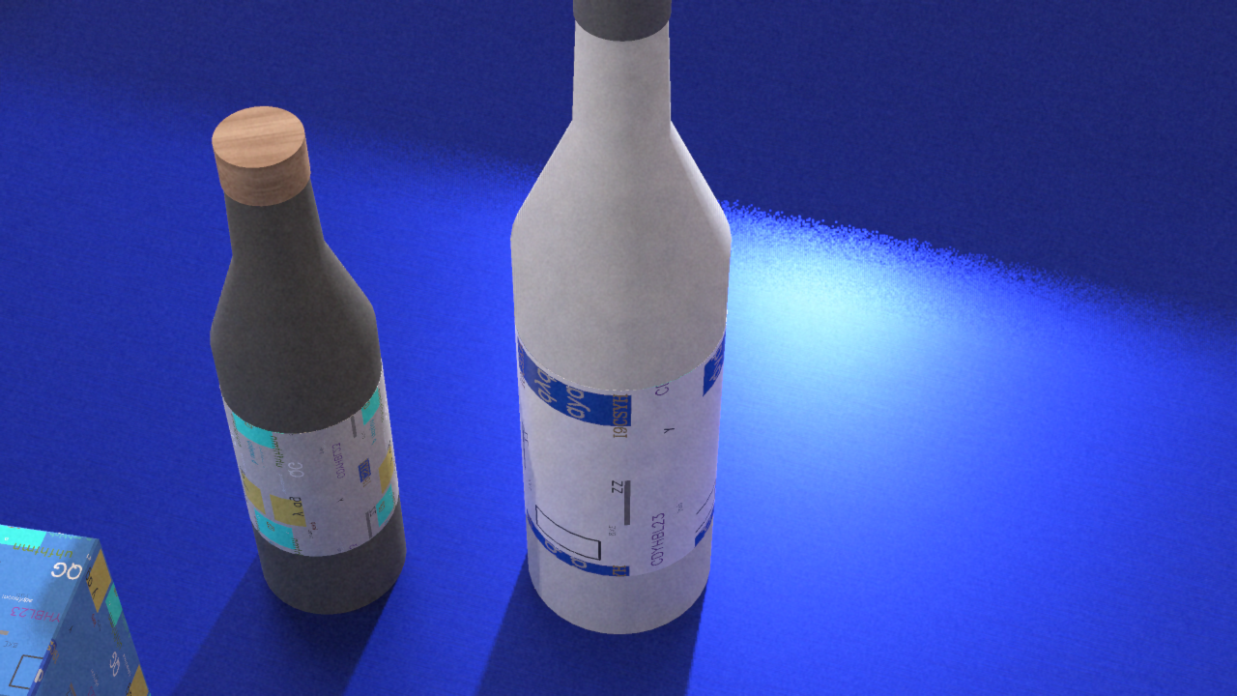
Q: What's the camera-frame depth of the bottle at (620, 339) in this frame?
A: 64.5 centimetres.
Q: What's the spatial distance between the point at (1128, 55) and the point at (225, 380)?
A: 55.1 centimetres.
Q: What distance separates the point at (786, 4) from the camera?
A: 104.8 centimetres.
